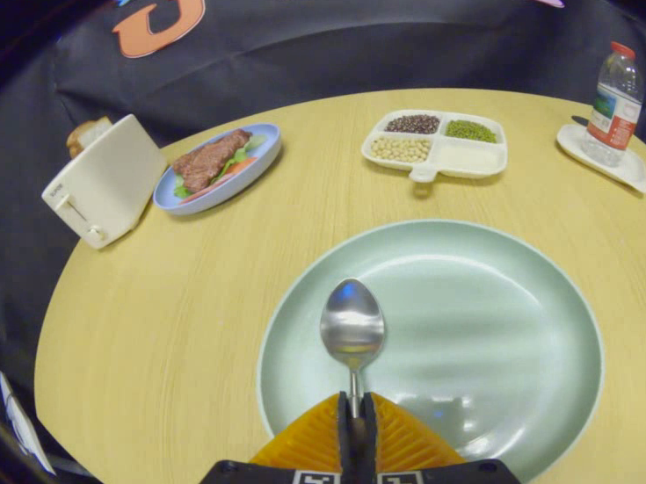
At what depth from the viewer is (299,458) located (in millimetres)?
68

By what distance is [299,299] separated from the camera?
0.174m

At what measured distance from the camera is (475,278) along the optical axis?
0.556 ft

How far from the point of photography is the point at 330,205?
0.274 metres

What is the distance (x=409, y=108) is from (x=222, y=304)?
440 millimetres

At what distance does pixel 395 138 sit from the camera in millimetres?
318

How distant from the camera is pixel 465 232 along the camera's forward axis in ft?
0.593

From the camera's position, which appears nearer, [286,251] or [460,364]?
[460,364]

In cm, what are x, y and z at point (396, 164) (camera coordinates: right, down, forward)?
(7.3, -9.3, 27.5)

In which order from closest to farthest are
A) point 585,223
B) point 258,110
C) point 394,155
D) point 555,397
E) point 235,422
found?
point 555,397
point 235,422
point 585,223
point 394,155
point 258,110

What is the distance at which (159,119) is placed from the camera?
2.103ft

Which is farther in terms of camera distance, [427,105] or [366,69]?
[366,69]

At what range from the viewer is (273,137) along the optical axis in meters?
0.379

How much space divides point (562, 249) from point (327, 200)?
22.5cm

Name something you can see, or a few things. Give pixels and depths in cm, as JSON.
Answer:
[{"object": "counter", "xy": [163, 321], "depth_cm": 22.5}, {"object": "plate", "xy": [550, 303], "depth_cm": 13.4}, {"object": "spoon", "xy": [351, 329], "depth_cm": 15.9}]

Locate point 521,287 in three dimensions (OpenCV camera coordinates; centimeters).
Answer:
(13.1, 3.2, 15.2)

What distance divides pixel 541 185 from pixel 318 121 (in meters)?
0.363

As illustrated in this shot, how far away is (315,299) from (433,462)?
0.131 meters
